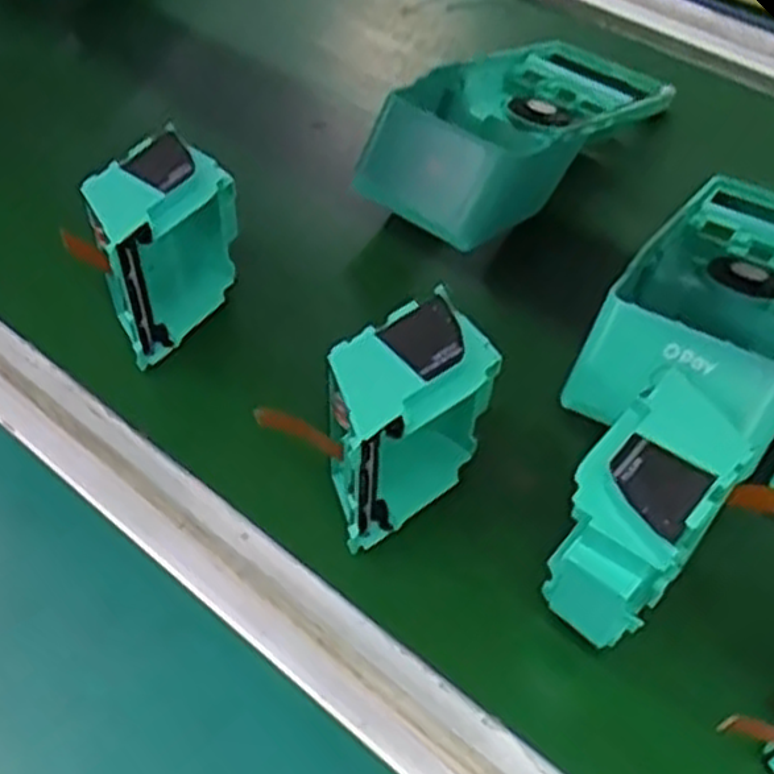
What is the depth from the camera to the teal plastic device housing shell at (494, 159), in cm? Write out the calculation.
Edge pixels: (354, 187), (675, 92)
Real span across the view: about 17.3 cm
Apparent span = sqrt((675 - 354)^2 + (187 - 92)^2) = 335 px
Focal length: about 930 px
Depth = focal length * real span / apparent span = 930 * 17.3 / 335 = 48.0 cm
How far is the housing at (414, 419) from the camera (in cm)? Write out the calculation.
Edge pixels: (442, 286), (352, 552)
Real span across the view: about 10.8 cm
Apparent span = sqrt((442 - 352)^2 + (552 - 286)^2) = 281 px
Depth = focal length * real span / apparent span = 930 * 10.8 / 281 = 35.7 cm
